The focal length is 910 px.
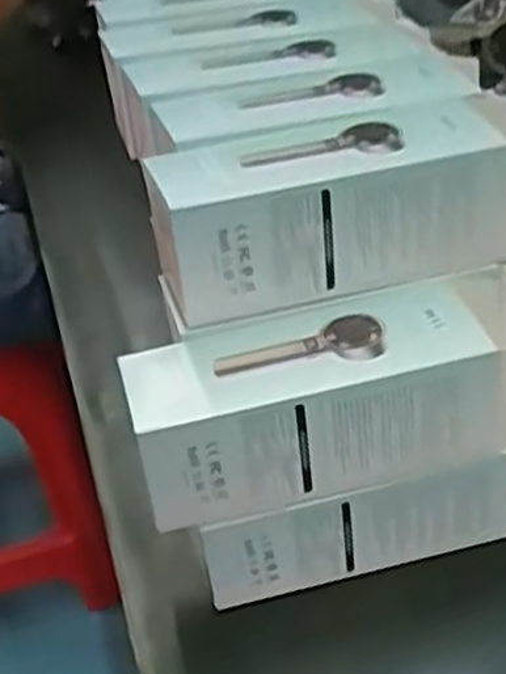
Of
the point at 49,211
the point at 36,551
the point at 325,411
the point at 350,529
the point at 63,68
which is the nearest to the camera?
the point at 325,411

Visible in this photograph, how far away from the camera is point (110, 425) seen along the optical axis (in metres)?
0.561

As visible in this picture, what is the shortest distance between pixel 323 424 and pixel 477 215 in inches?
5.17

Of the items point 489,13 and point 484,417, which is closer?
point 484,417

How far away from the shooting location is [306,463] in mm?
400

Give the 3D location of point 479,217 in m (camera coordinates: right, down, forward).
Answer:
(0.108, -0.057, 0.436)

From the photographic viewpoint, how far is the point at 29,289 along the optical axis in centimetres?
103.9

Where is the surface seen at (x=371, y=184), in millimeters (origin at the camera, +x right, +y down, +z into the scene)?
(54, -68, 417)

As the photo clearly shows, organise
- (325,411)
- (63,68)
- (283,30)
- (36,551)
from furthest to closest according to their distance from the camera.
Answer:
(36,551) → (63,68) → (283,30) → (325,411)

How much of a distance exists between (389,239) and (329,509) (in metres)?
0.129

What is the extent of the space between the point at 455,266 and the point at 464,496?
0.113m

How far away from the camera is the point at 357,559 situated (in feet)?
1.442

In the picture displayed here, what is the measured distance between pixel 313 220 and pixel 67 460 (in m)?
0.865

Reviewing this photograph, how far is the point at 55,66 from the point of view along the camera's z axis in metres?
1.122

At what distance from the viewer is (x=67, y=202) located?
35.92 inches

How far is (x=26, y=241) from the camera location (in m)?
1.063

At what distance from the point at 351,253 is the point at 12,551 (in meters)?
0.995

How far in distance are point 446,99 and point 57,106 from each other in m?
0.825

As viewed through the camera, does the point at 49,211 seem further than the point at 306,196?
Yes

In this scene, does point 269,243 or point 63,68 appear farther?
point 63,68

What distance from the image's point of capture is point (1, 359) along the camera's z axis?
1.049m

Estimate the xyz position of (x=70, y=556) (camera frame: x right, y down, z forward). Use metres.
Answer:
(-0.267, 0.322, 1.336)

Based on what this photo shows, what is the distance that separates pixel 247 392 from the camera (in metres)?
0.387
